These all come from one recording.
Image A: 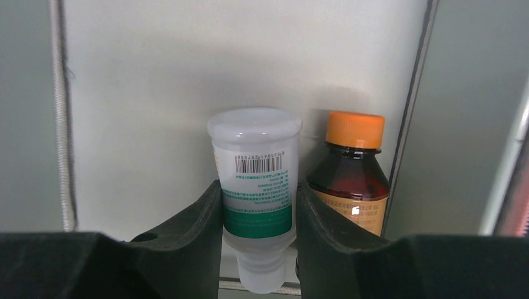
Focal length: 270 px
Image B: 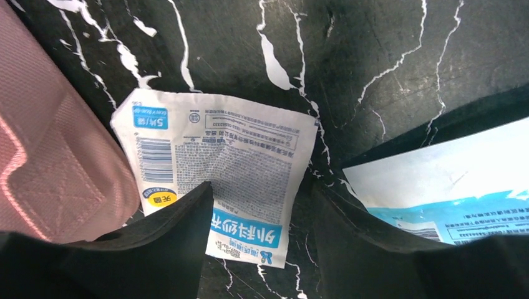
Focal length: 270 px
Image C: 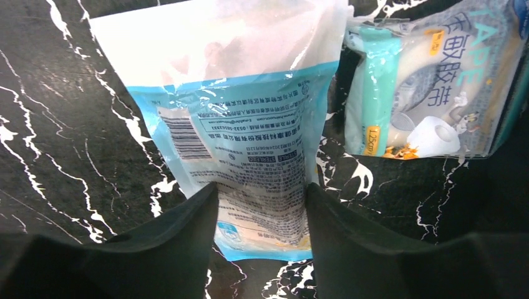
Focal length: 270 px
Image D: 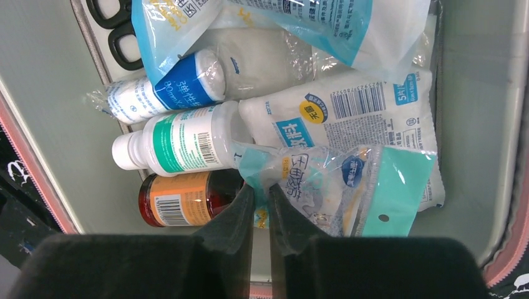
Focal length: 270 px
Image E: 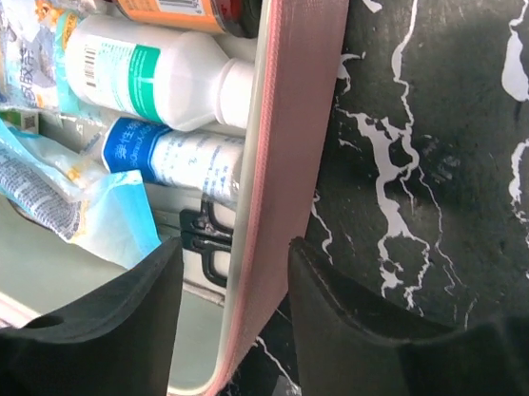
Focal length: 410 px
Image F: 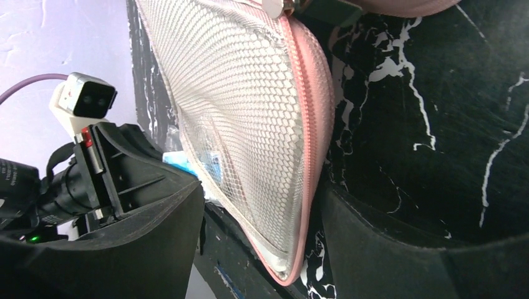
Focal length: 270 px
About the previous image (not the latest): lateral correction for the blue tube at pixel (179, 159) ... left
